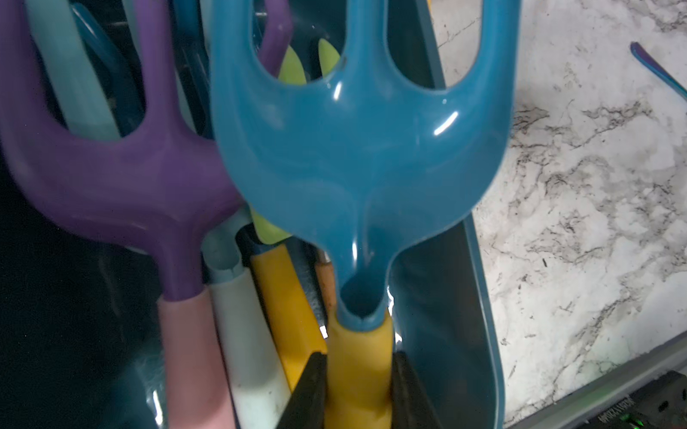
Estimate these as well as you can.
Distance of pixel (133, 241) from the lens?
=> 9.4 centimeters
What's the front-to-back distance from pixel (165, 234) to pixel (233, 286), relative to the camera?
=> 2.0 centimeters
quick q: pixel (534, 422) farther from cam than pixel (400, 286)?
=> Yes
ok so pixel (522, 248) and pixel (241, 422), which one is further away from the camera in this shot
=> Pixel (522, 248)
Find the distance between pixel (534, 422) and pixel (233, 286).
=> 24.5 centimeters
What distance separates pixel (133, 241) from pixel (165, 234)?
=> 0.9 centimeters
